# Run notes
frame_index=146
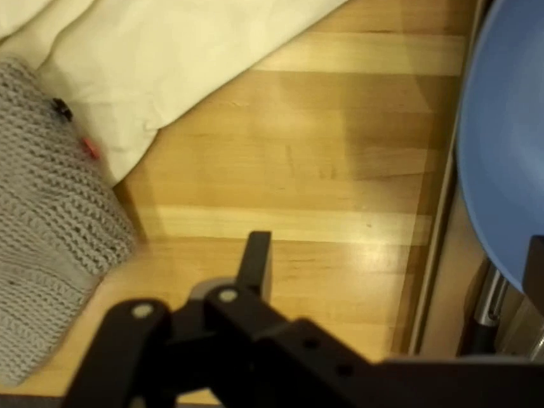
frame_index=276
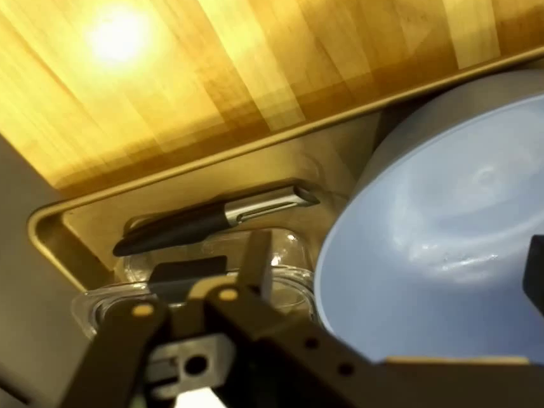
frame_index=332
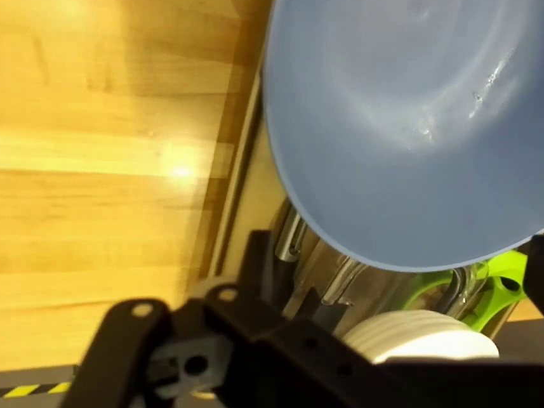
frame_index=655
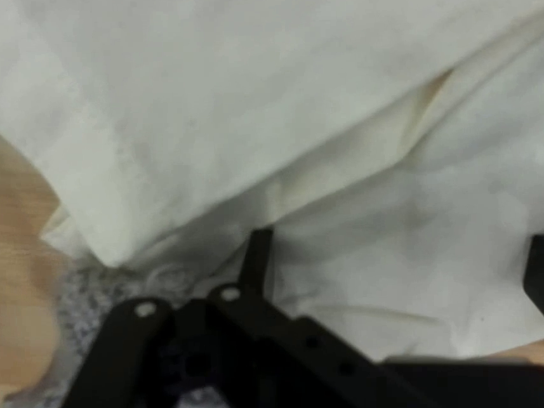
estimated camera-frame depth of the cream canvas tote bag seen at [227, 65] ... 13 centimetres
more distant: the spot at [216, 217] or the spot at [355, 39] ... the spot at [216, 217]
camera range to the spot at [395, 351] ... 17 centimetres
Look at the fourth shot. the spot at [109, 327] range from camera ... 10 centimetres
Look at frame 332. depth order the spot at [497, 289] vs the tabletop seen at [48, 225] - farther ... the spot at [497, 289]
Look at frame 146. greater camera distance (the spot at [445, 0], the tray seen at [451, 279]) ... the tray seen at [451, 279]
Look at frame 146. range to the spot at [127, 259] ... 40 centimetres
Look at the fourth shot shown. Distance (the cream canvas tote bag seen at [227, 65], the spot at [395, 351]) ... 12 centimetres
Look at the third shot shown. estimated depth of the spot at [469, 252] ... 30 centimetres
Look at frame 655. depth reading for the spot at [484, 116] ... 13 centimetres
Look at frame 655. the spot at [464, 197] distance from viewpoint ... 14 centimetres
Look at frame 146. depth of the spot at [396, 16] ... 31 centimetres
